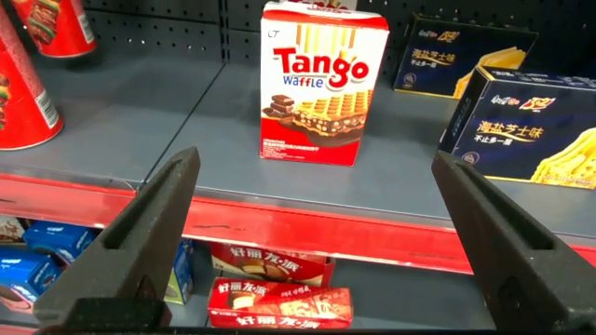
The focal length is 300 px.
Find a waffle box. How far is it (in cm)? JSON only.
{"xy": [323, 42], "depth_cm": 23.2}
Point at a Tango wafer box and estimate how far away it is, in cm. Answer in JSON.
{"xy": [251, 303], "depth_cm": 48.9}
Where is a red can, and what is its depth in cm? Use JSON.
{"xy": [32, 124], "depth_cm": 29.1}
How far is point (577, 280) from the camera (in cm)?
6.9
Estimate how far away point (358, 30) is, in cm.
22.5
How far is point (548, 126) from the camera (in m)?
0.275
